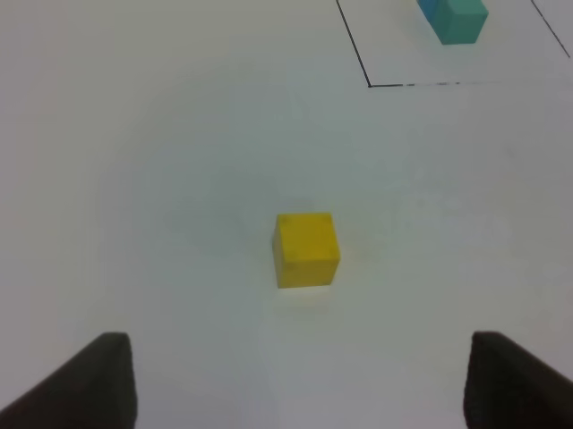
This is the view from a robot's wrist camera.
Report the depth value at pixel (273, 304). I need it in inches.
15.2 inches
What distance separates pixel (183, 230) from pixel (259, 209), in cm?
6.1 centimeters
